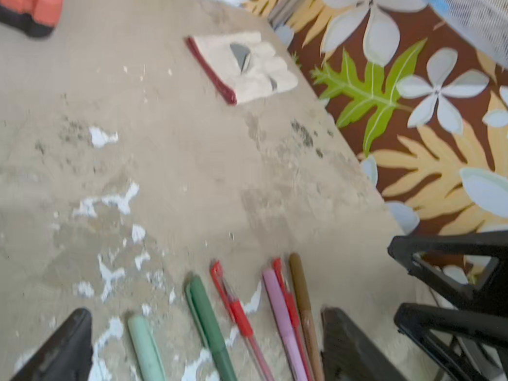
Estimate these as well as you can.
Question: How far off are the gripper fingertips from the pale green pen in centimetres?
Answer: Roughly 17.0 centimetres

